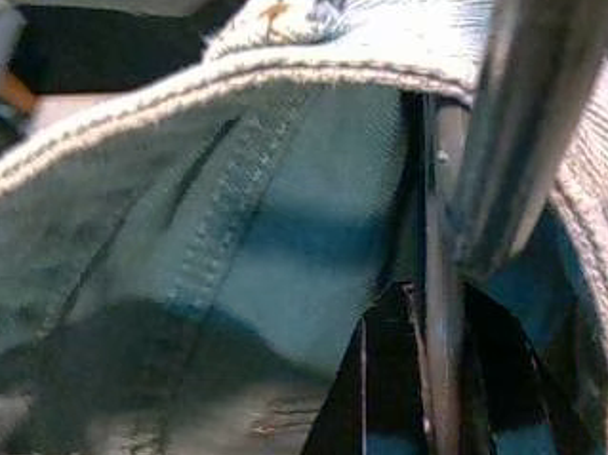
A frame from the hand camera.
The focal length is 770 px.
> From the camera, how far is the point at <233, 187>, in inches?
4.7 inches
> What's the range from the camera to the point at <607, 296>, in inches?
3.1 inches
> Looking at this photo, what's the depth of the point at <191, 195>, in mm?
117 millimeters
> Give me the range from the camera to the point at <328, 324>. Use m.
0.132 meters
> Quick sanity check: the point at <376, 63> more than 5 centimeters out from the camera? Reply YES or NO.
YES
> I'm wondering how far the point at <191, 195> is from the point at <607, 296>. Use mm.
63 millimeters
